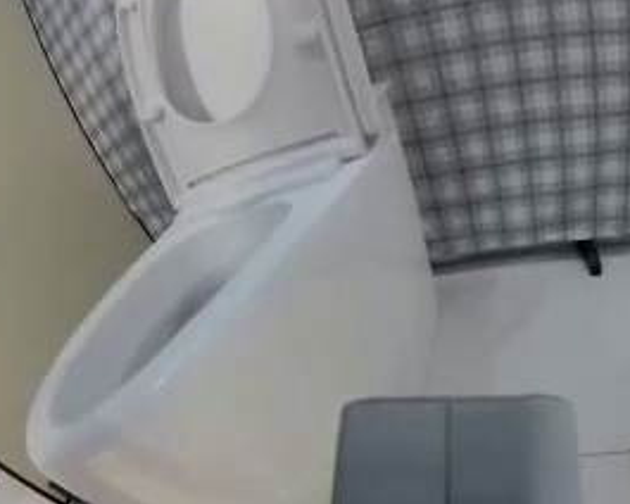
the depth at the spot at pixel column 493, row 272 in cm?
83.6 cm
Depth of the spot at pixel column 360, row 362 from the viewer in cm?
44.5 cm
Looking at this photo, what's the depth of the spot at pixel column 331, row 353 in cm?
39.3 cm
